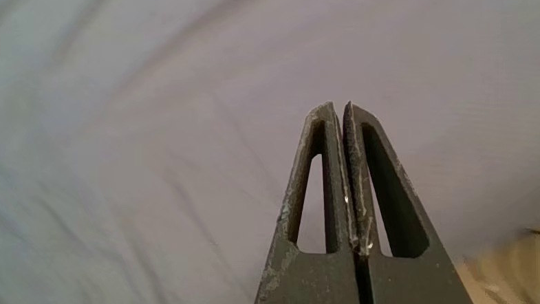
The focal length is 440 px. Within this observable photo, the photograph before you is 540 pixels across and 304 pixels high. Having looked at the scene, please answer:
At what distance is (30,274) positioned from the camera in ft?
1.433

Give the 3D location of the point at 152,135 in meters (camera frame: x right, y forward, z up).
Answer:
(-0.125, 0.482, 0.018)

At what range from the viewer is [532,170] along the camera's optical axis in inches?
16.13

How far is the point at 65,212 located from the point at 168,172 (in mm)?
108

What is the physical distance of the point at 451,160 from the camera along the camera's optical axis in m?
0.419

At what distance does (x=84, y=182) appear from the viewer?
1.539 ft

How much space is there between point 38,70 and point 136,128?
159 mm

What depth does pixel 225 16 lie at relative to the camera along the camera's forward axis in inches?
21.40

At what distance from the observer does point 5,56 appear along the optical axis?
55.6 centimetres

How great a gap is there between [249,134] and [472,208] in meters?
0.234

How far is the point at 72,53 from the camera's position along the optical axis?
54.6cm

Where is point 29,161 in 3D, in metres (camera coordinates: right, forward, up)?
(-0.256, 0.489, -0.010)

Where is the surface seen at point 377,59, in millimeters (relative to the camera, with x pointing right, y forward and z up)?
(121, 486, 104)

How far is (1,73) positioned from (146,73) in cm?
18.2

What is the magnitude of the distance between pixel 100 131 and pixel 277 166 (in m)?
0.201

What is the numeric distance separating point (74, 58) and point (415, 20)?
40.9 cm

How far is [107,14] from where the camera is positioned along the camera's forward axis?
0.567 m

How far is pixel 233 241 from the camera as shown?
41.8 centimetres
